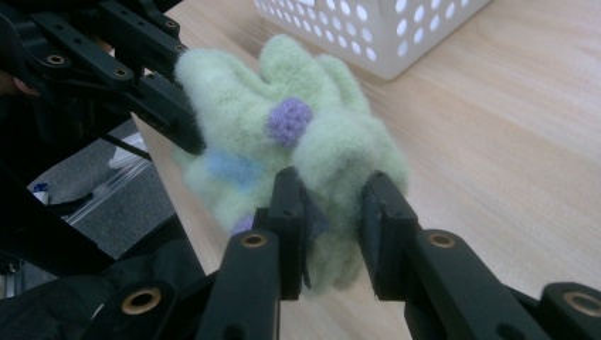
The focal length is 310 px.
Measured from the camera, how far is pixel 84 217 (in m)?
1.280

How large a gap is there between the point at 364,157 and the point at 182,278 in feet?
0.920

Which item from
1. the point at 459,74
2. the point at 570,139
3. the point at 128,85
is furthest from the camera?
the point at 459,74

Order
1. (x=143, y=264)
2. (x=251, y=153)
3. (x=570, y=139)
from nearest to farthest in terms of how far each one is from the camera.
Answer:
(x=251, y=153)
(x=570, y=139)
(x=143, y=264)

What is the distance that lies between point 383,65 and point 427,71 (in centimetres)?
3.3

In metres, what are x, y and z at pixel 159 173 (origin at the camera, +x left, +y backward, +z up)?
(0.113, -0.247, -0.003)

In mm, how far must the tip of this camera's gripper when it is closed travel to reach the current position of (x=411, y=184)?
80

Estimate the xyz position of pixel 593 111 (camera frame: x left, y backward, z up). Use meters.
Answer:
(-0.154, -0.161, 0.031)

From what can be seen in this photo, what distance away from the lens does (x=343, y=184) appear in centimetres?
8.8

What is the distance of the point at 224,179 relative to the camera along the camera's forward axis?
10.4 centimetres

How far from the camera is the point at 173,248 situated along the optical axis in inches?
13.58

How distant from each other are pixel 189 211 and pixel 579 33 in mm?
276

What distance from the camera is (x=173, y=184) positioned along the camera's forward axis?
0.235m

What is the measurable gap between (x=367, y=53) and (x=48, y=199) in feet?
5.704

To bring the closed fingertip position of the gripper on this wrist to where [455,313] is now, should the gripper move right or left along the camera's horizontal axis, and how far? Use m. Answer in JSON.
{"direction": "right", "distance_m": 0.017}

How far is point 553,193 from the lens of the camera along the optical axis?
0.477 ft

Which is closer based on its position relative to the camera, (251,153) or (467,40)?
(251,153)

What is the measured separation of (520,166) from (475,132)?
0.030 meters

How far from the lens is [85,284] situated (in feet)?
1.048

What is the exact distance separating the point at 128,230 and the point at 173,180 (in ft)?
3.596

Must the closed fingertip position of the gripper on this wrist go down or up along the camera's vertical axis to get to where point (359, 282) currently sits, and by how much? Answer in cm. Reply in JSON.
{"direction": "down", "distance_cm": 4.9}

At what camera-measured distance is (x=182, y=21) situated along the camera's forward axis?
0.398 m

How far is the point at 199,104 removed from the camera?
0.100 meters

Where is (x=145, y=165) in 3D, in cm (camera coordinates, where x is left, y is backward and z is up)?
(67.4, -133.9, 2.1)

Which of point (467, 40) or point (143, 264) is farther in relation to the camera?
point (143, 264)

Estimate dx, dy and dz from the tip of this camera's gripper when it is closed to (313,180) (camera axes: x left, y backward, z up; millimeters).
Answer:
(5, 24, 3)

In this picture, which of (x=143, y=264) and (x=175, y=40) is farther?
(x=143, y=264)
